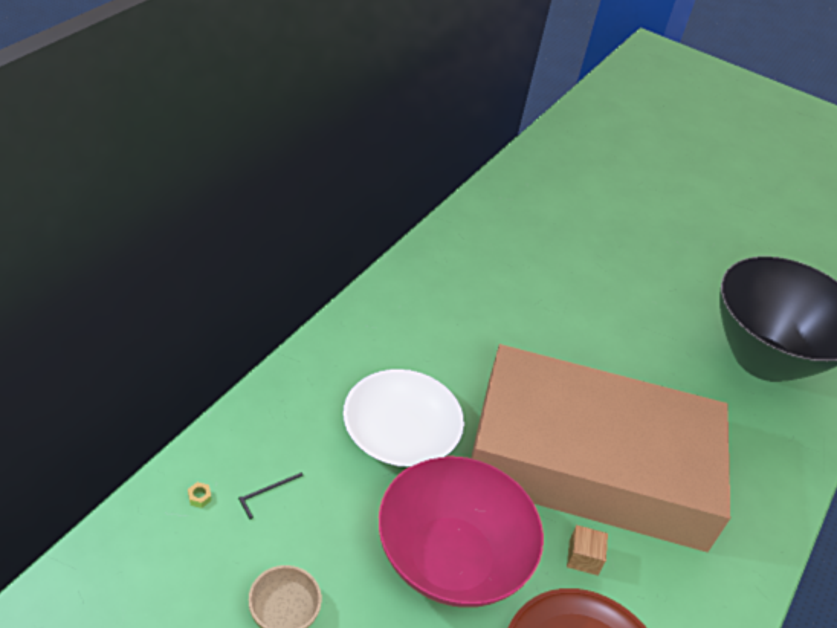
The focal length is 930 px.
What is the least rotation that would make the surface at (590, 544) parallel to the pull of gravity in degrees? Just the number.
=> 90
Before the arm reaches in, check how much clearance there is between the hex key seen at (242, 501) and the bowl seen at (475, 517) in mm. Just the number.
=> 94
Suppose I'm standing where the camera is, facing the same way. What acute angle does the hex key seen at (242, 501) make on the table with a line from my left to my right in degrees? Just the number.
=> 32
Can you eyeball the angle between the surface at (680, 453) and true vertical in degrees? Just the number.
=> 90
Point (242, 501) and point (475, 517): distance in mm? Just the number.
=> 216
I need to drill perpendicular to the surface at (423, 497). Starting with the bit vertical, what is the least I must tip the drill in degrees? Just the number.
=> 46
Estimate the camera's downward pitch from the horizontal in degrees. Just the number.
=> 45
